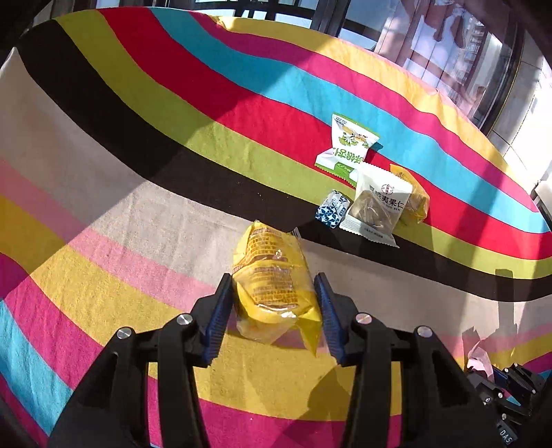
**Question:** The green-and-white packet at (345, 148) farther than the yellow snack packet at (272, 275) by (cm)?
**Answer:** 10.8

**Question:** From where this photo was taken, how far away is the surface at (185, 156) (cm)?
**Answer:** 17.0

**Question:** What's the range from the camera to the surface at (374, 264) (cm)?
**Answer:** 16.7

**Question:** How far back from the lens is the white packet at (377, 203) (cm)?
**Answer:** 18.2

**Question:** Which is closer to the camera if you compare the surface at (190, 192) and the surface at (130, 255)?
**Answer:** surface at (130, 255)

**Question:** Depth to the surface at (198, 214), please. Measure in cm.
**Answer:** 15.6

**Question:** I need to know if the surface at (426, 306) is closer than 8.3 cm to the camera. Yes or no?
**Answer:** no

**Question:** Distance from camera to the surface at (290, 192): does it exceed 10 cm? Yes or no?
**Answer:** yes

